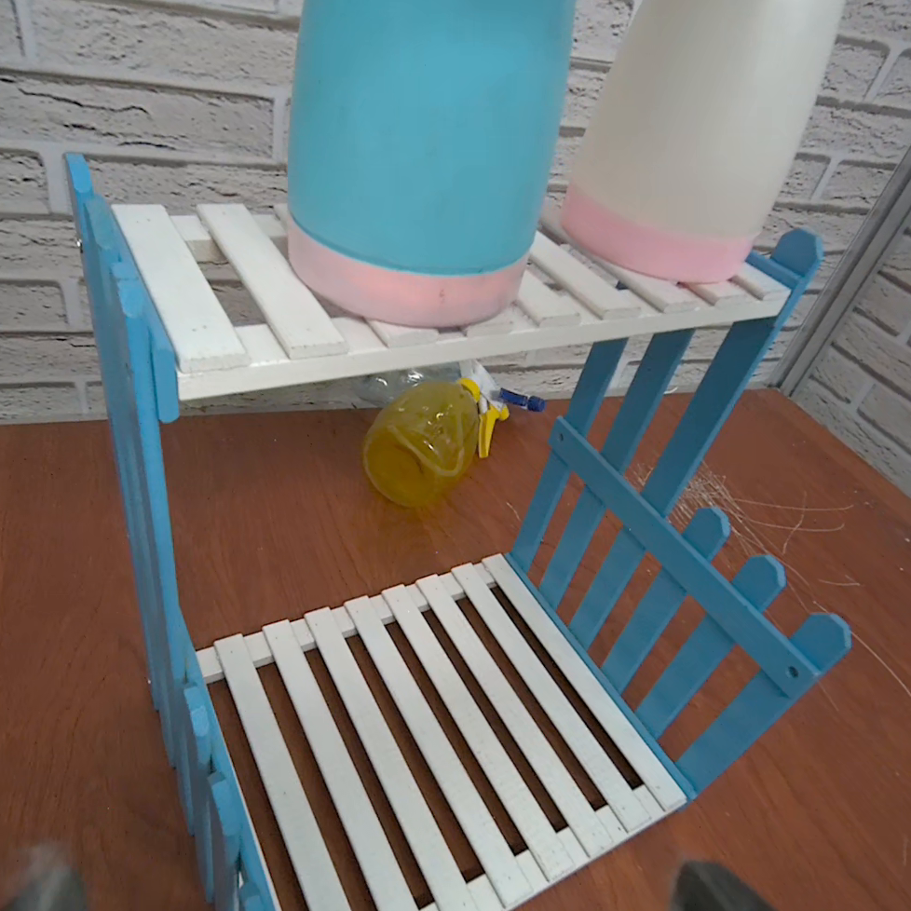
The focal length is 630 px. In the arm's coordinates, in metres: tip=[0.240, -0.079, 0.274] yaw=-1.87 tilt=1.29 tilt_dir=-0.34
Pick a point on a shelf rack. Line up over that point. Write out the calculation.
Shelf rack: at (172, 346)
Where the gripper would land: below the picture
Offset right in the picture ≈ -0.061 m
Offset up in the picture ≈ 0.122 m
Picture right, in the arm's axes = (cos(yaw), sin(yaw)) = (cos(-1.87), sin(-1.87)) = (-0.295, -0.956)
Picture up, in the arm's axes = (-sin(yaw), cos(yaw)) = (0.956, -0.295)
Move = offset right × picture right + offset up × picture up = -0.061 × (-0.295, -0.956) + 0.122 × (0.956, -0.295) = (0.135, 0.022) m
Goal = tip + move = (0.240, -0.079) + (0.135, 0.022) = (0.375, -0.057) m
Length of the move = √(0.135² + 0.022²) = 0.137 m
Lined up before the move (within 0.02 m)? 0.137 ≥ 0.02, so no
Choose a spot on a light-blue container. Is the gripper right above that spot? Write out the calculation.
Light-blue container: at (433, 40)
Where the gripper would land: below the picture
Offset right in the picture ≈ 0.000 m
Offset up in the picture ≈ 0.156 m
Picture right, in the arm's axes = (cos(yaw), sin(yaw)) = (cos(-1.87), sin(-1.87)) = (-0.295, -0.956)
Picture up, in the arm's axes = (-sin(yaw), cos(yaw)) = (0.956, -0.295)
Move = offset right × picture right + offset up × picture up = 0.000 × (-0.295, -0.956) + 0.156 × (0.956, -0.295) = (0.149, -0.046) m
Goal = tip + move = (0.240, -0.079) + (0.149, -0.046) = (0.389, -0.125) m
Length of the move = √(0.149² + (-0.046)²) = 0.156 m
Lined up (within 0.02 m)? 0.156 ≥ 0.02, so no
